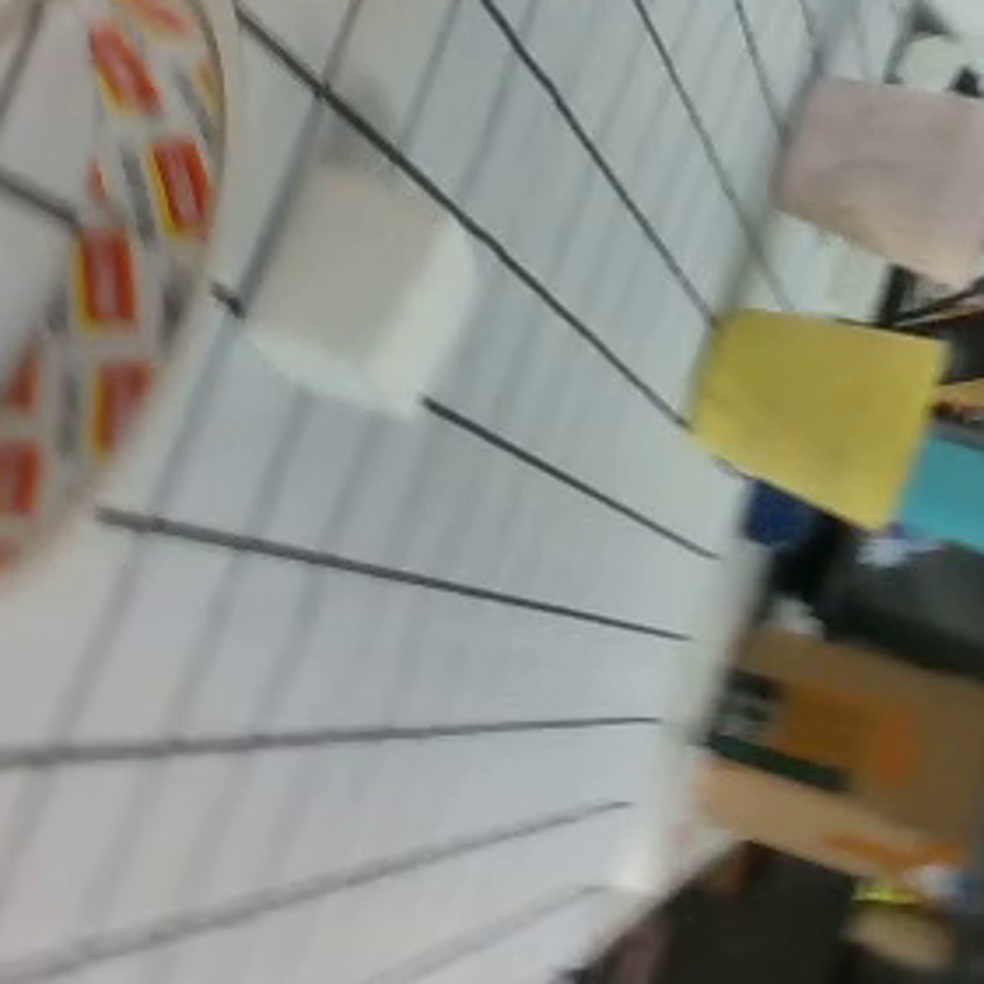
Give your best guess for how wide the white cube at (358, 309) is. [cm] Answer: To fit around the white cube at (358, 309), the fingers should spread 3.7 cm.
